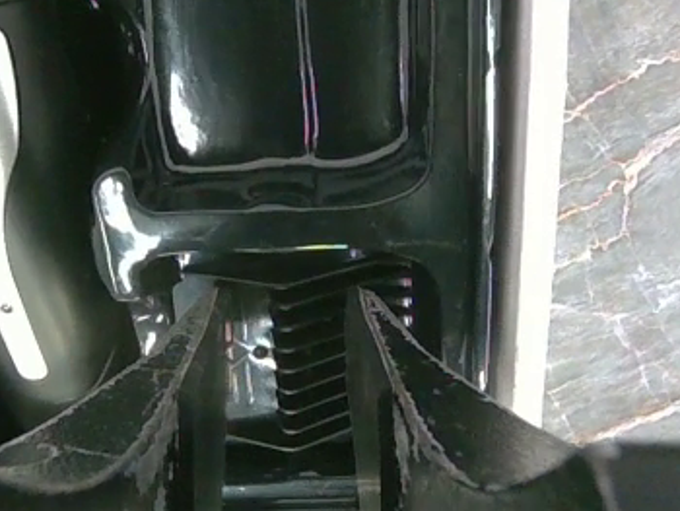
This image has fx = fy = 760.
the depth at pixel 422,424? Don't use digits. -> Three inches
Pixel 616,508 or pixel 397,195: which one is nearer the camera? -> Pixel 616,508
what is distance of pixel 541,0 to the camera
Don't use digits. -> Four inches
What's the length of the vector from pixel 616,508 to pixel 397,195? Don't use digits. -> Four inches
How far does pixel 541,0 sit from pixel 422,424? Don't use digits. -> Three inches
Which one is less deep in the scene, pixel 651,263 or pixel 385,440? -> Pixel 385,440
what depth is pixel 377,399 at
Don't use digits. -> Four inches
